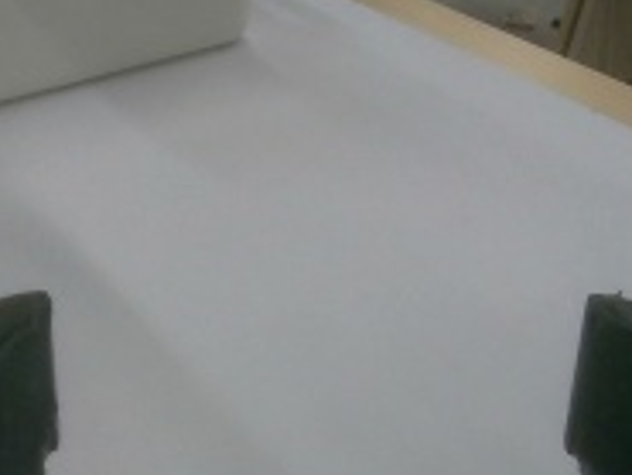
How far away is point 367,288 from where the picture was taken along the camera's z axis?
11.73 inches

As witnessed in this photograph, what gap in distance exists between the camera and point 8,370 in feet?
0.25

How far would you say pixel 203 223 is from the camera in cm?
32.2

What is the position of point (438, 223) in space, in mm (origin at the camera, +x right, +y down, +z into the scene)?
(54, -6, 339)

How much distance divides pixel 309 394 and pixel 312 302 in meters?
0.05

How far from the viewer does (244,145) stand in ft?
1.23

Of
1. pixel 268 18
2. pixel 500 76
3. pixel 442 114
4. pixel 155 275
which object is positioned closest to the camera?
pixel 155 275

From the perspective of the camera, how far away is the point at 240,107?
1.331 feet

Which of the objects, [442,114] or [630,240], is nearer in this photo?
[630,240]

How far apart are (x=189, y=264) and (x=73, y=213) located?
62 millimetres

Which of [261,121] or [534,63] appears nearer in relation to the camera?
[261,121]

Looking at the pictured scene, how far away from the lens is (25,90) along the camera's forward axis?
386 millimetres

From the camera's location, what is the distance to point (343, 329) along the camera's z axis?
0.28 meters

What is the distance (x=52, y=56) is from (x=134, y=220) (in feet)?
0.41

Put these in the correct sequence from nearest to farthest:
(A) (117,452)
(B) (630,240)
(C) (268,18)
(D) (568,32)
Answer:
(A) (117,452)
(B) (630,240)
(C) (268,18)
(D) (568,32)

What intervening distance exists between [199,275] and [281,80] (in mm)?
180

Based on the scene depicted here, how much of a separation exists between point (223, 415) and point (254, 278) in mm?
71

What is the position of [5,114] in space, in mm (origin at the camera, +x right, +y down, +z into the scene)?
(-162, -64, 377)

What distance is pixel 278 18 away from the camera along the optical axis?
1.670ft

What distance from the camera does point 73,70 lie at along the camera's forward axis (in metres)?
0.40

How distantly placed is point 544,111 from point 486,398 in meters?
0.23

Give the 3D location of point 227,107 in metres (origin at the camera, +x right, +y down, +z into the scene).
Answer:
(-0.049, -0.070, 0.404)

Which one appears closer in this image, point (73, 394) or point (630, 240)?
point (73, 394)
